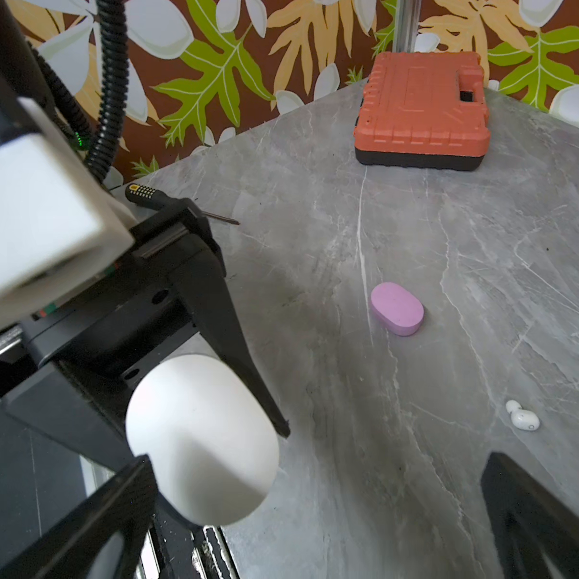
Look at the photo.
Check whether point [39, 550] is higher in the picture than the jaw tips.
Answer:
No.
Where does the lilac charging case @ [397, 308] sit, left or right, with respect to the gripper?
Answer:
Right.
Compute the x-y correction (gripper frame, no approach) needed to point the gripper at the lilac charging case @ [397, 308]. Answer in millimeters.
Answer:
Right by 90 millimeters and down by 83 millimeters.
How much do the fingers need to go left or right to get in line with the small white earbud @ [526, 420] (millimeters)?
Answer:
Right by 185 millimeters.
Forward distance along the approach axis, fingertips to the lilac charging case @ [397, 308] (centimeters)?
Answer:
23 centimeters.
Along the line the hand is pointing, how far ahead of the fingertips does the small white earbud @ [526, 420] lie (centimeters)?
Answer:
14 centimeters.
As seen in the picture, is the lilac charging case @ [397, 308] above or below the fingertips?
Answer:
Above.
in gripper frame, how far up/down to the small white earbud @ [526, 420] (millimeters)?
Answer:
Down by 135 millimeters.
